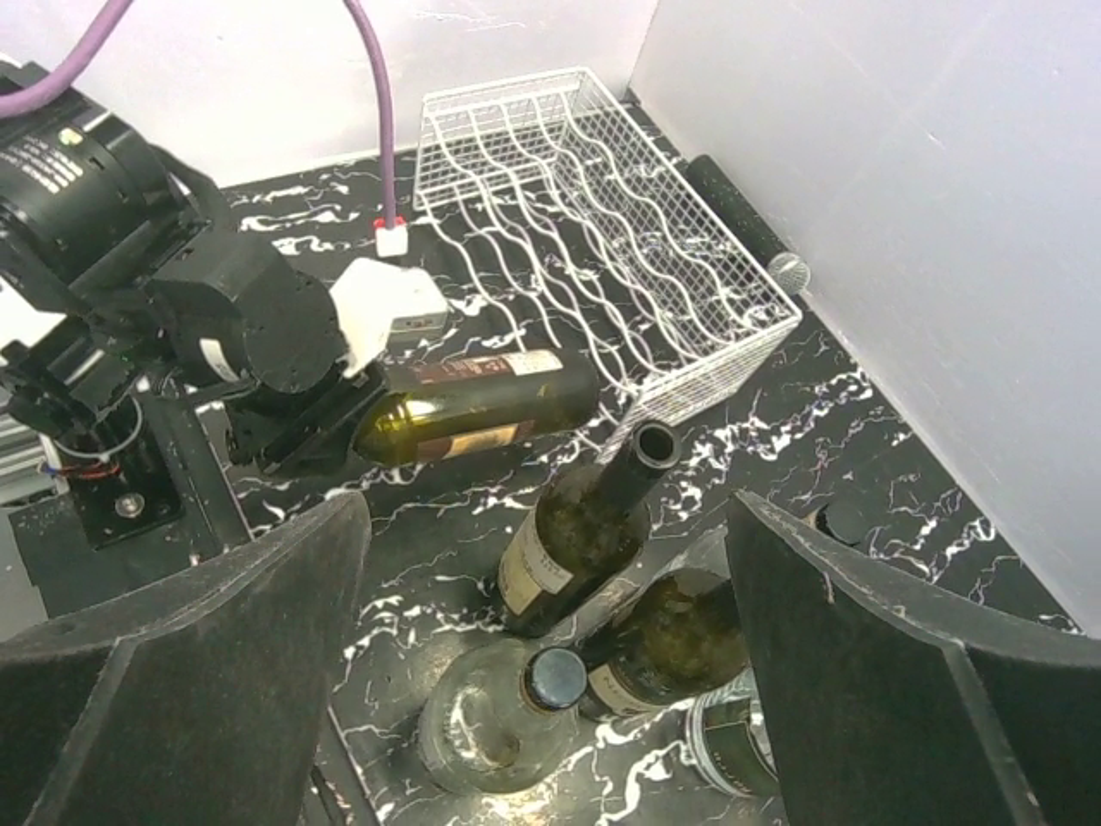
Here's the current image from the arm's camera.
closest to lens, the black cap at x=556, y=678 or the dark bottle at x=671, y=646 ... the black cap
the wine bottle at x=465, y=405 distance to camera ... 50.0 centimeters
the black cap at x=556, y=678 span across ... 2.8 centimeters
